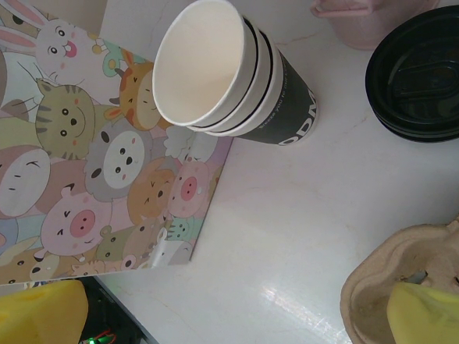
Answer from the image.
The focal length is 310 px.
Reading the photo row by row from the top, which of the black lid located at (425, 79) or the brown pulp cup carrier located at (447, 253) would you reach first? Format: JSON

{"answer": "the black lid"}

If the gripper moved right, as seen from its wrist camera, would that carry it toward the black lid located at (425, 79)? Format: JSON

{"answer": "yes"}

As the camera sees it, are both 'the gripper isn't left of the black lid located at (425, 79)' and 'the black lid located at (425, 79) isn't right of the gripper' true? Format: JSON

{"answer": "no"}

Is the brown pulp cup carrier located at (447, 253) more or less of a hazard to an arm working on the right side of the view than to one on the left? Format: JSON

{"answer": "more"}

